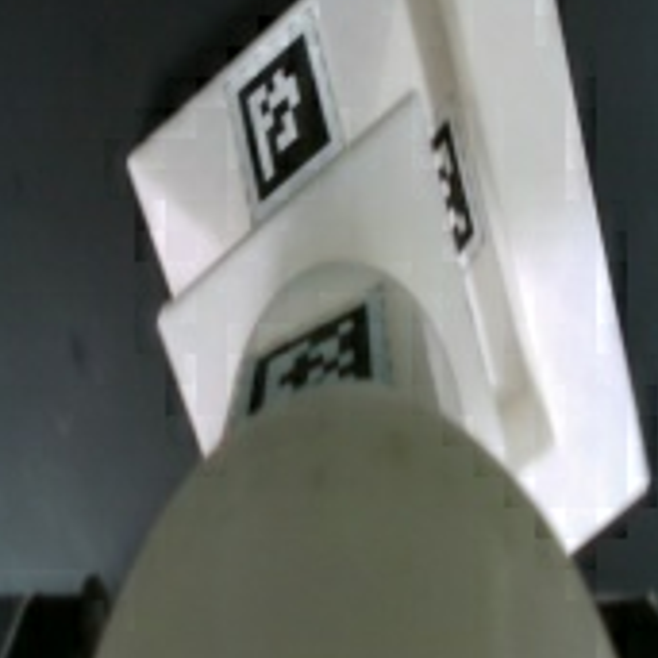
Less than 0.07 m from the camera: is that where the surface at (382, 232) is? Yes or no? No.
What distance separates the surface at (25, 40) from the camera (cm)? 16.8 cm.
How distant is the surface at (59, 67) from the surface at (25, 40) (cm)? 1.0 cm.
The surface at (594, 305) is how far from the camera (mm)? 161 mm.
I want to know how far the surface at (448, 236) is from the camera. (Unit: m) 0.120 m.
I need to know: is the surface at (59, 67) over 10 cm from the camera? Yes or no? Yes.
